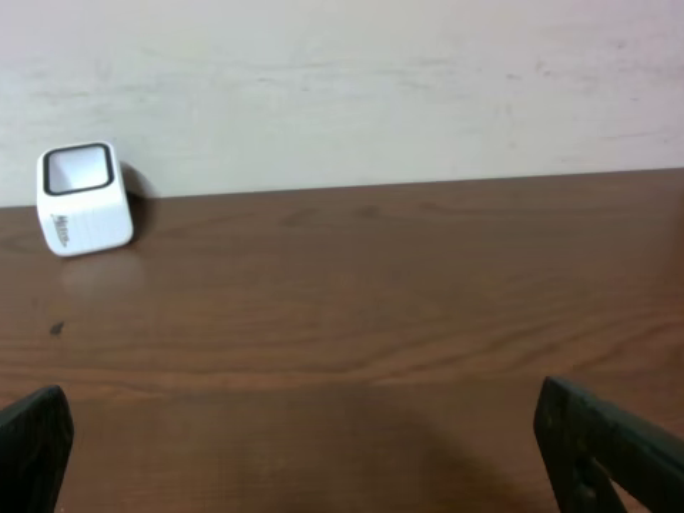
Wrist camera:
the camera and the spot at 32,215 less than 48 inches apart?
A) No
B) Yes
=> B
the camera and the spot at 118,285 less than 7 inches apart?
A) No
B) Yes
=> A
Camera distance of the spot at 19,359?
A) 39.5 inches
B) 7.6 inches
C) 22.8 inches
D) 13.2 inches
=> D
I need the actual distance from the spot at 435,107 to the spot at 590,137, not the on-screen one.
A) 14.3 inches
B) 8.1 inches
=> B
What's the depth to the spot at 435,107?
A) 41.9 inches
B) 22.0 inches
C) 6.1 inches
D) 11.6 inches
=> B
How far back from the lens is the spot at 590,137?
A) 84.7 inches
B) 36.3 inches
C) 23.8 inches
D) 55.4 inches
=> C
